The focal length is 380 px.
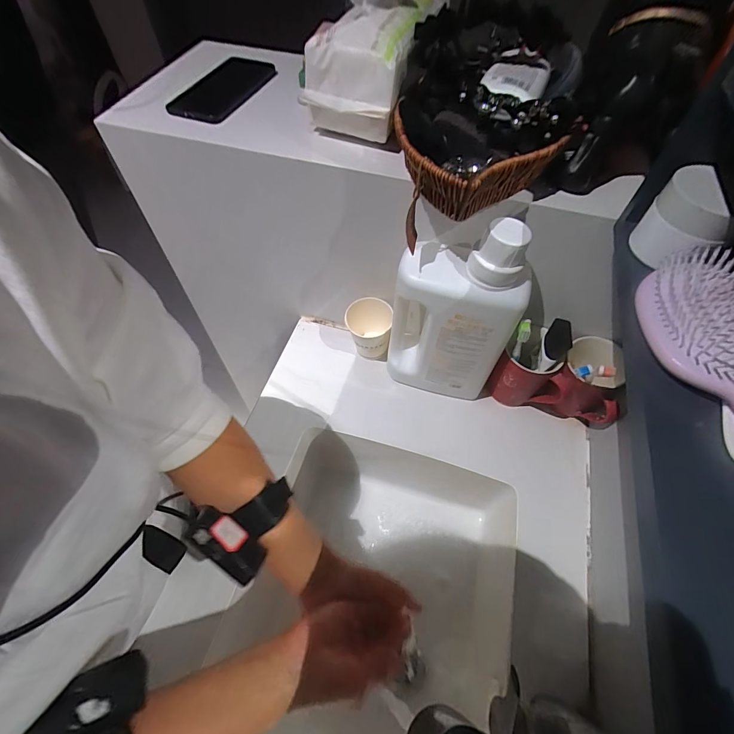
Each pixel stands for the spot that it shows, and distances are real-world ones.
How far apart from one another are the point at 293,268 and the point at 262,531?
1.277 ft

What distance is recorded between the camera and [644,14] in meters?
0.375

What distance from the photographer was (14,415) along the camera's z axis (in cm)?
20.4

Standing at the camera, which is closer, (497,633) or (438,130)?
(438,130)

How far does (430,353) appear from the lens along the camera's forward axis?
0.533 m

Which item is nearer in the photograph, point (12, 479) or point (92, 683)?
point (12, 479)

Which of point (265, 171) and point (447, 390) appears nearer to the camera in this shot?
point (265, 171)

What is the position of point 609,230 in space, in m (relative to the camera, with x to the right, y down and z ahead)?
(0.256, -0.144, 0.402)

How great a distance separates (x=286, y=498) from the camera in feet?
1.313

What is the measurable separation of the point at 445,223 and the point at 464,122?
105 mm

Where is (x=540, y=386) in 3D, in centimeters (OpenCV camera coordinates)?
(25.0, 2.8, 55.0)

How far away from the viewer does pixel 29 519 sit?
0.706ft

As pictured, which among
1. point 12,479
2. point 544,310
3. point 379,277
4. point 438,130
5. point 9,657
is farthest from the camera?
point 379,277

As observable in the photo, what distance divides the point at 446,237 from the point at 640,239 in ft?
0.667

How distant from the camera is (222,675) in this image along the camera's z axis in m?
0.303

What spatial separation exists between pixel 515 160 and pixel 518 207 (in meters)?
0.074

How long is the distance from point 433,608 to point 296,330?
483 mm

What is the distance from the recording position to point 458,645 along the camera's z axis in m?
0.493

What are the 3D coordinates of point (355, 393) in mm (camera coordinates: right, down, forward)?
(-18, 43, 616)

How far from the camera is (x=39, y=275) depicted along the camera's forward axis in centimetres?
19.1

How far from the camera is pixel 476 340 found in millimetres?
482

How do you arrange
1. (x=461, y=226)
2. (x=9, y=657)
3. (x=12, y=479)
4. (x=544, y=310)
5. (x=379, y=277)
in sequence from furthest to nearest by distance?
(x=379, y=277)
(x=544, y=310)
(x=461, y=226)
(x=9, y=657)
(x=12, y=479)

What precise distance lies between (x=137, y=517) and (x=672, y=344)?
41.8 centimetres
